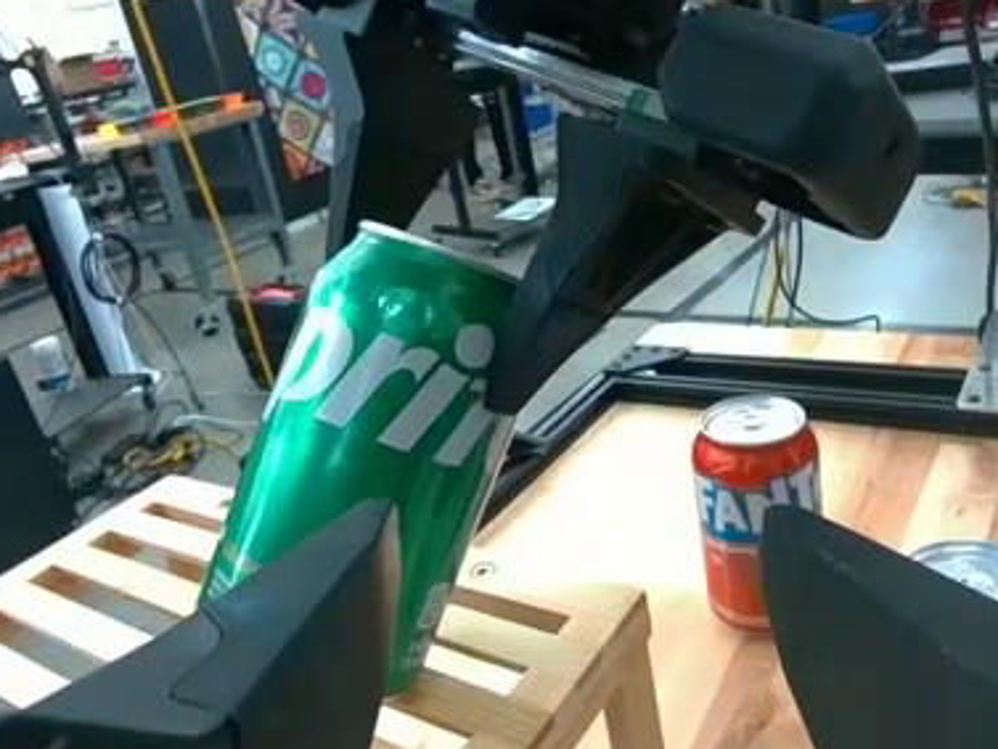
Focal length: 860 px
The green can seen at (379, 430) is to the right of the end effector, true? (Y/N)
N
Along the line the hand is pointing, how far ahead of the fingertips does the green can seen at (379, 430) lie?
9.2 centimetres
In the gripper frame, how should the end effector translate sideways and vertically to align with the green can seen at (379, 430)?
4.0 centimetres left, then 2.4 centimetres down
